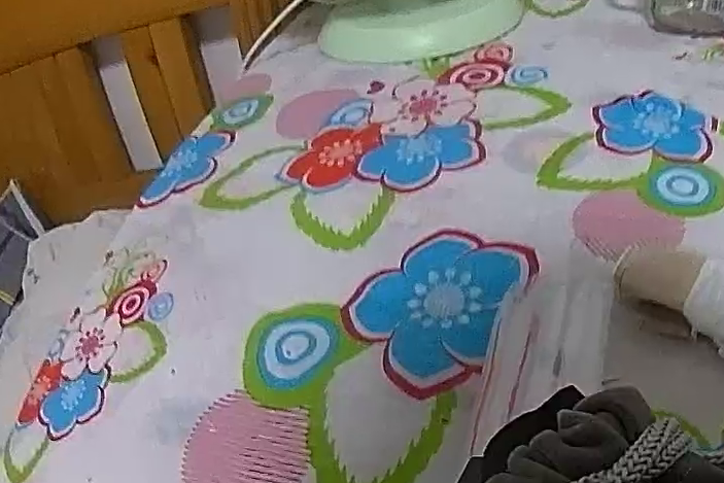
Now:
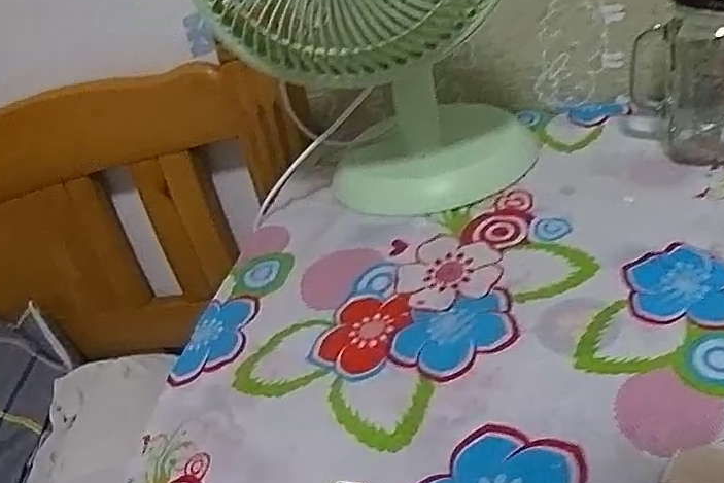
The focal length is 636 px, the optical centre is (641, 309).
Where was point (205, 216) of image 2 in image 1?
[190, 84]
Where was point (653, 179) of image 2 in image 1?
[633, 42]
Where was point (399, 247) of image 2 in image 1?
[376, 87]
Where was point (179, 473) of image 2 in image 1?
[135, 279]
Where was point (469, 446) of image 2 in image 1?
[423, 247]
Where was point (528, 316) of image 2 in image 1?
[496, 142]
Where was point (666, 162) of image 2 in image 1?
[648, 30]
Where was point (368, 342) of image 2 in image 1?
[336, 162]
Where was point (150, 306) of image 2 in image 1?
[129, 179]
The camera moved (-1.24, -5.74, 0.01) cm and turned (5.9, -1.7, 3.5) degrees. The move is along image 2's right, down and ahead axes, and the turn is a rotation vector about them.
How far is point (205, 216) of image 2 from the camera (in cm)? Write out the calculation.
Same point in image 1: (190, 84)
Lens distortion: too large to triangulate
Depth by eye ~ 56.3 cm
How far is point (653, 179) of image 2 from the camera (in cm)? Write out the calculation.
Same point in image 1: (633, 42)
Lens distortion: too large to triangulate
Depth by eye ~ 47.3 cm
